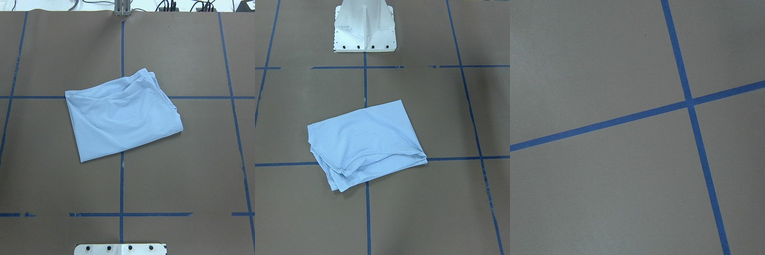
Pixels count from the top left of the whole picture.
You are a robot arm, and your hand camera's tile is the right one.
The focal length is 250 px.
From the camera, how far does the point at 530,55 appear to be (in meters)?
0.396

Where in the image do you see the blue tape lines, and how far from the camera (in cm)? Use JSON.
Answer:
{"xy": [689, 101], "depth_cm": 35.7}

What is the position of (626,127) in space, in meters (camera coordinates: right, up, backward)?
(-0.016, 0.000, -0.372)

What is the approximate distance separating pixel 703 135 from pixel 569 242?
26.5 centimetres

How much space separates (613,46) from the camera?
374mm

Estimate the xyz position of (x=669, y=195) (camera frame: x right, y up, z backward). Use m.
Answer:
(0.047, -0.101, -0.364)

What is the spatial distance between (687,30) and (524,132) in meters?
0.294

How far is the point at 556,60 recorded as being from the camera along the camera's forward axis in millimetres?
389

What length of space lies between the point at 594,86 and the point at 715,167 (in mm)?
216

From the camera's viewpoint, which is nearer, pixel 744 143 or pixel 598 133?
pixel 744 143

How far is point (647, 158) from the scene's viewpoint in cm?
36.8

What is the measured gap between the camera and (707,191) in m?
0.355

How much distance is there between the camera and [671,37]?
14.19 inches

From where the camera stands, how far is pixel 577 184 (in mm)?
387

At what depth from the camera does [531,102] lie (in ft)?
1.300

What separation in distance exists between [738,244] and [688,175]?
0.122 meters
